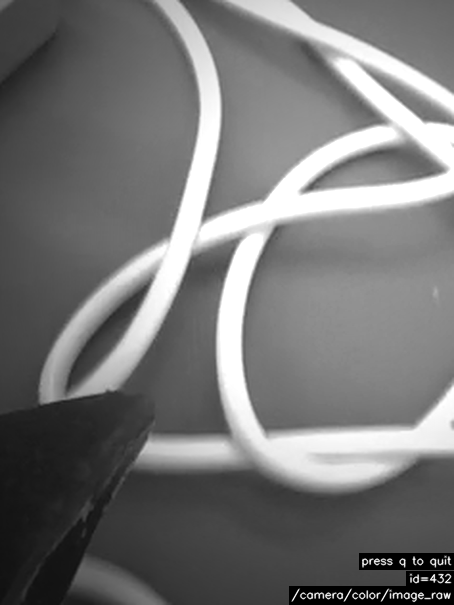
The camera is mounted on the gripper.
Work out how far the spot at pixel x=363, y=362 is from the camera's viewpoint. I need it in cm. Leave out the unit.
22.9
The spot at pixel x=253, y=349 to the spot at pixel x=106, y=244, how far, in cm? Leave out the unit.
5.4
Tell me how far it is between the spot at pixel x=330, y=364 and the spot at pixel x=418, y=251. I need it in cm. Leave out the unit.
5.5
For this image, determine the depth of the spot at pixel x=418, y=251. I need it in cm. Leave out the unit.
25.2
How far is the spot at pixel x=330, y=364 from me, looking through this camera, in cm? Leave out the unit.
22.6
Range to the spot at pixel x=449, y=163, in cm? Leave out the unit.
26.0
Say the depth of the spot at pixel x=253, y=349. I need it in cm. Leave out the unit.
22.2
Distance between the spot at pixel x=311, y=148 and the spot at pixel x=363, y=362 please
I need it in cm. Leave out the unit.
7.9
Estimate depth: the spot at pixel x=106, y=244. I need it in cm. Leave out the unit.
22.5
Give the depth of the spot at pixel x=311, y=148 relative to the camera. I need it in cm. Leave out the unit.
26.0
